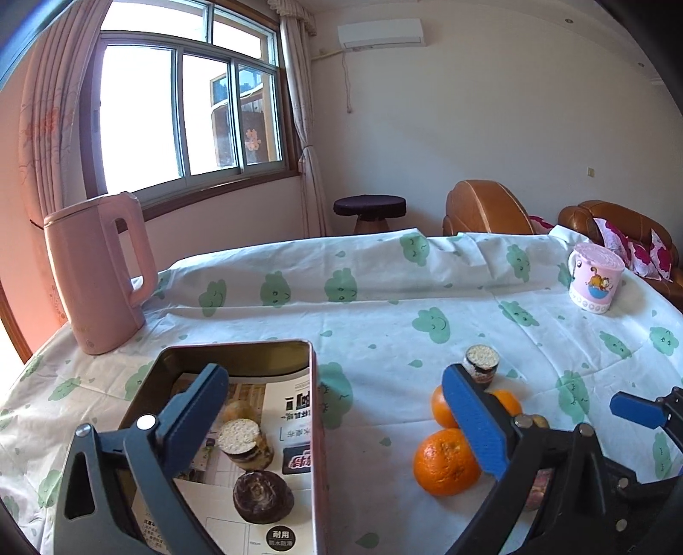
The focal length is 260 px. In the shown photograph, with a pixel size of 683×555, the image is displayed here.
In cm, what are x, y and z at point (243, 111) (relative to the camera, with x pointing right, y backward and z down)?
(-67.5, -151.5, -134.2)

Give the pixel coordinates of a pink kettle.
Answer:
[98, 273]

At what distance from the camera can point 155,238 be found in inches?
38.91

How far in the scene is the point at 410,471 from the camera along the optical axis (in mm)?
141

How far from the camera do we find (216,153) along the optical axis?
4.555 feet

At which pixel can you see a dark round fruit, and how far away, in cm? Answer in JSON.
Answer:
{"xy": [262, 495], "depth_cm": 11.3}

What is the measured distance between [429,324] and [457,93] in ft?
8.048

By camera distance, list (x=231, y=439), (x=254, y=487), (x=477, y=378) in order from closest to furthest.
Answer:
(x=254, y=487)
(x=231, y=439)
(x=477, y=378)

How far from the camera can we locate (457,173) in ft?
6.572

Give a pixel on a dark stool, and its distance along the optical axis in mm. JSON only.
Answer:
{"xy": [369, 209], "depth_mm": 1902}

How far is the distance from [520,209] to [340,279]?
1.205 meters

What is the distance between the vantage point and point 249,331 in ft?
0.991

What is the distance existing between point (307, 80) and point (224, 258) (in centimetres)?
226.8

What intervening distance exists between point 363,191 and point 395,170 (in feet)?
1.240

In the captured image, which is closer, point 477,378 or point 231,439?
point 231,439

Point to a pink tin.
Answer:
[318,427]

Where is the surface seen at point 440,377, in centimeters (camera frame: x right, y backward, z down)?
(9.8, -21.6, 7.8)

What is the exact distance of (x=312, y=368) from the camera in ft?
0.611

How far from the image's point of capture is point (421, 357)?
24.2 cm

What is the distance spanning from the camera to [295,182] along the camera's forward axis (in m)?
2.106

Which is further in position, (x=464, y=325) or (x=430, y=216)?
(x=430, y=216)

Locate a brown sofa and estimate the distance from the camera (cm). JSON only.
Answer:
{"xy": [487, 209], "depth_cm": 107.3}
